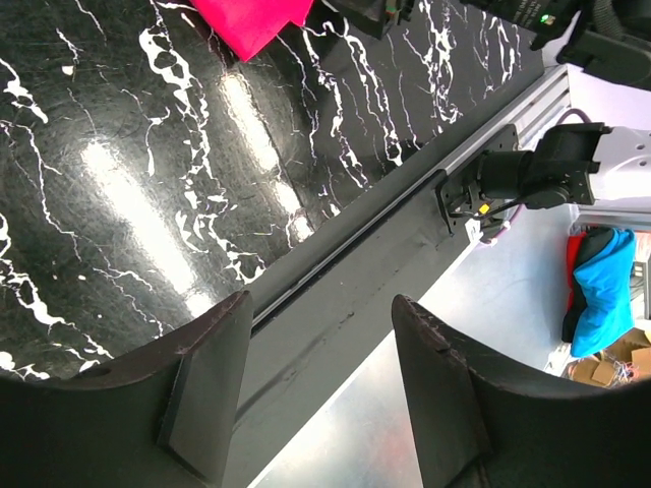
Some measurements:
Distance between the surface at (51,191) and the shirt at pixel (249,20) please
Options: 7in | 4in

7in

Distance between the surface at (284,192) and the blue cloth at pixel (600,290) please
Options: 27in | 12in | 59in | 6in

27in

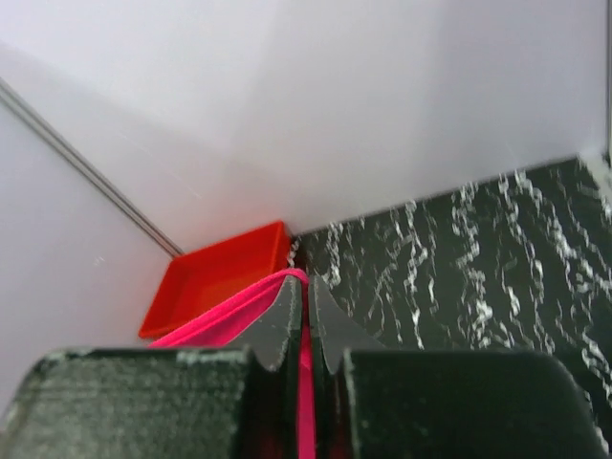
Distance between the surface at (193,230) and the red tray at pixel (215,277) please
Options: 29in | 6in | 14in

6in

Distance between the surface at (519,399) and the surface at (418,258) please
Options: 48in | 70in | 33in

33in

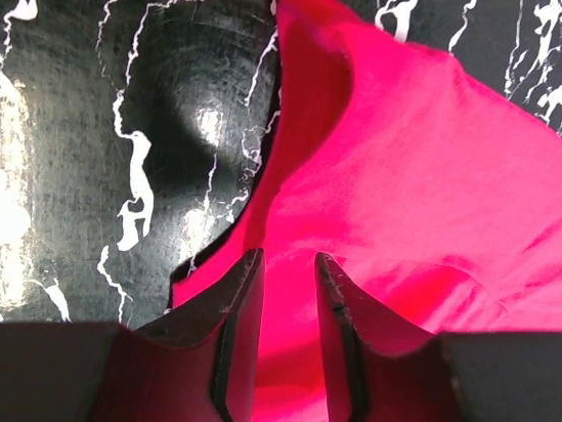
Distance between the surface at (267,421) and the shirt at pixel (426,145) please
Options: 10in | 7in | 5in

7in

Distance between the surface at (94,39) and the surface at (539,92) please
Options: 5in | 9in

9in

